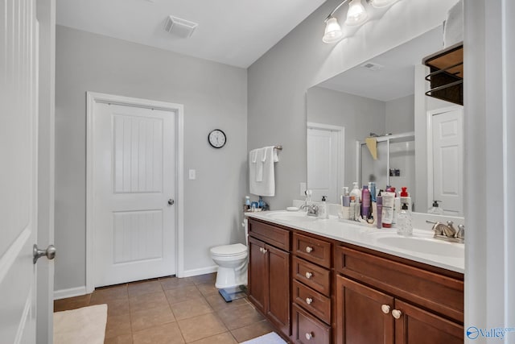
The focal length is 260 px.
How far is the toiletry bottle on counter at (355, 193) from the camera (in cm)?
183.4
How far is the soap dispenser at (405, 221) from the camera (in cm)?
140.9
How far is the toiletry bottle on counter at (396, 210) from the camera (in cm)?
156.3
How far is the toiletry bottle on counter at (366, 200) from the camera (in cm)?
171.9
